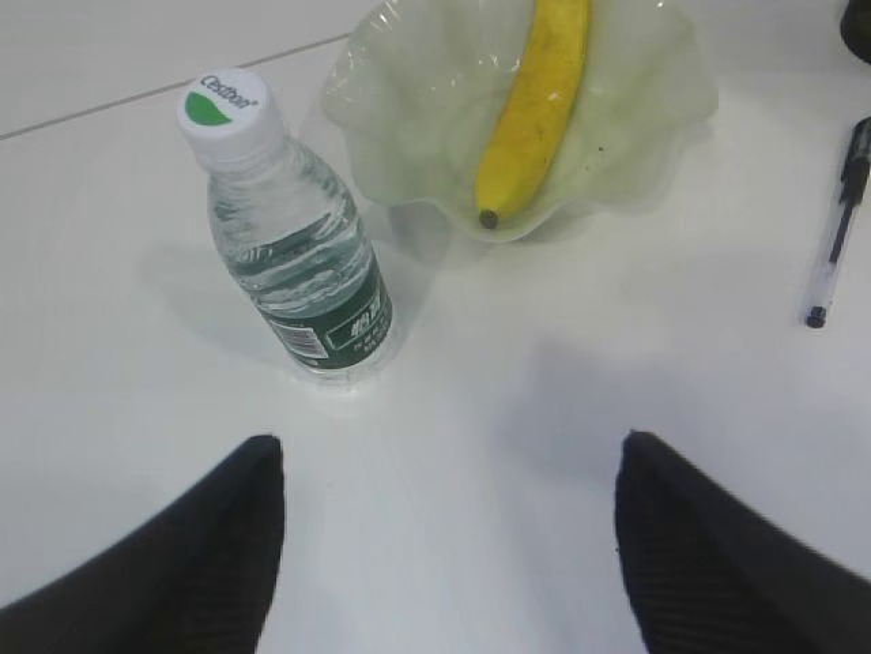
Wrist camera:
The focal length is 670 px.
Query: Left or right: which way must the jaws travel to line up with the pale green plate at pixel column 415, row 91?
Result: Left.
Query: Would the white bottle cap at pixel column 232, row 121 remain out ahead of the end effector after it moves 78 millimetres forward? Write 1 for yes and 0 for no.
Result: 1
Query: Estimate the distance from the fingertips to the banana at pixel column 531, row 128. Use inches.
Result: 11.7 inches.
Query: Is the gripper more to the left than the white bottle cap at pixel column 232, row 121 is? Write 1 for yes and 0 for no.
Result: 0
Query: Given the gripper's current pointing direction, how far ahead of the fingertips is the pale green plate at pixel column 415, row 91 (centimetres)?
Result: 35.6 centimetres.
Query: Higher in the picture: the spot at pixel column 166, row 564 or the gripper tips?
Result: The gripper tips.
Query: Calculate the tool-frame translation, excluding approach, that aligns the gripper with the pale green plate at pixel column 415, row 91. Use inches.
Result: Left 0.7 inches, up 1.8 inches.
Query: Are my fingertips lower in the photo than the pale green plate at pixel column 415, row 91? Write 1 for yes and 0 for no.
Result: 1.
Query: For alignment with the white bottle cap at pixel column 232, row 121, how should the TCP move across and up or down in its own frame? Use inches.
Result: Left 2.6 inches, up 2.0 inches.
